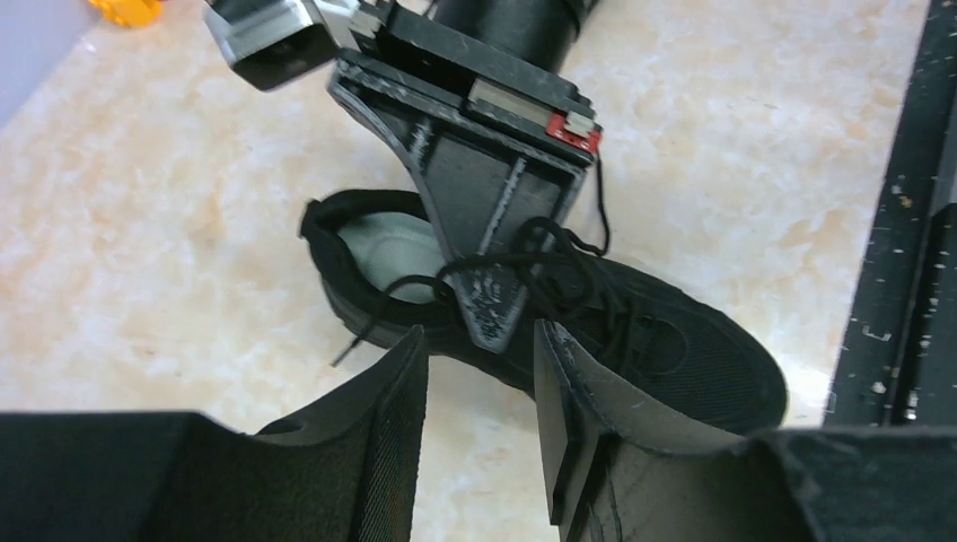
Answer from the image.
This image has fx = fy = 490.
1. Is the smooth pale insole @ (389, 239) found on the right side of the jaws from the camera's view? Answer yes or no.
No.
2. Along the gripper's pointing direction, would the smooth pale insole @ (389, 239) lie beyond a 7 cm advance? Answer yes or no.
Yes.
3. How far forward of the tool tip is the shoe @ (656, 335), along the tool axis in cm? Tell me briefly.
Approximately 5.5 cm.
4. Test item: indicate whether the shoe @ (656, 335) is located left or right of the gripper. Answer in a sentence.
For the shoe @ (656, 335), it's right.
